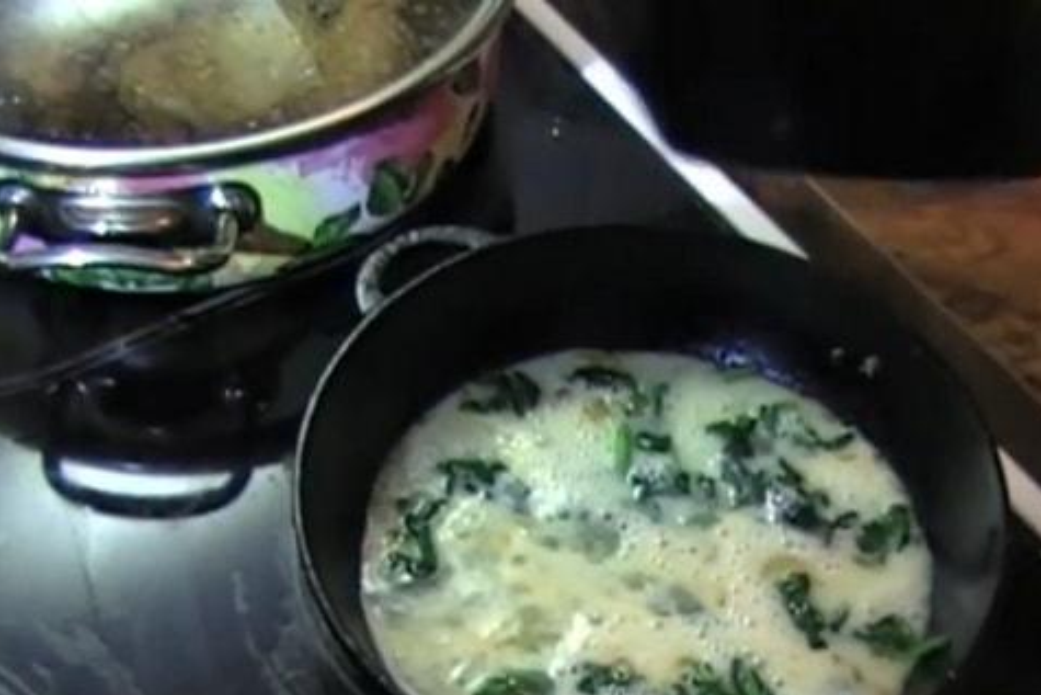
The distance between the lens and the beaten egg is 1.4 m.
From the viewpoint of this photo, the surface at (954, 25) is 1.3 m away.
The camera is separated from the frying pan handle at pixel (404, 244) by 1.5 m.
